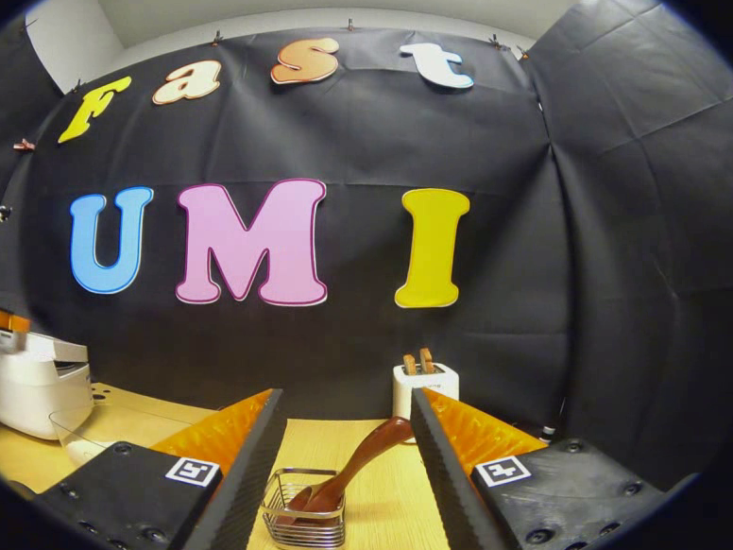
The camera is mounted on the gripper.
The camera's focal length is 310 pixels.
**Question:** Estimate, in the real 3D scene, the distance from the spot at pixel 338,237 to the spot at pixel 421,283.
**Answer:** 212 millimeters

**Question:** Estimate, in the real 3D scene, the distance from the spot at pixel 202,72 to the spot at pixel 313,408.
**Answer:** 1172 millimeters

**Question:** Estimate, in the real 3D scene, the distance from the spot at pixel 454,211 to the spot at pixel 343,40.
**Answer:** 730 millimeters

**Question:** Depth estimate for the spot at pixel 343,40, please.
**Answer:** 676 millimeters

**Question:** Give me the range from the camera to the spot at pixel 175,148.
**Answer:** 604 millimeters

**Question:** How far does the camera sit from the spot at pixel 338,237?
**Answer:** 630 millimeters

